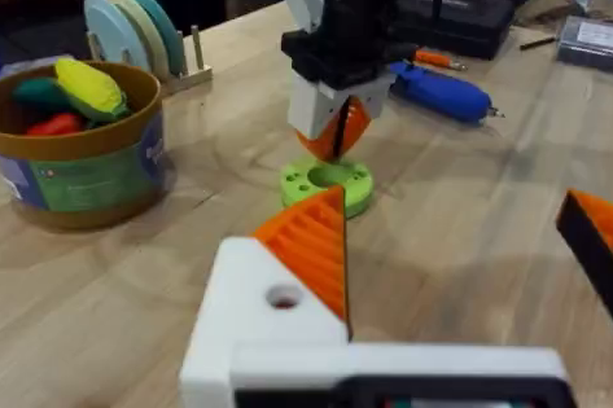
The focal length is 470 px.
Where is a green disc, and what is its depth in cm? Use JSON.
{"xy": [310, 175], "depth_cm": 45.8}
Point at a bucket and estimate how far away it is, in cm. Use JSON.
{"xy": [82, 176], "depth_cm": 36.0}
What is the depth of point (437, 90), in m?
0.59
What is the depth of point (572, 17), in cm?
88.3
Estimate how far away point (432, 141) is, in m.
0.55
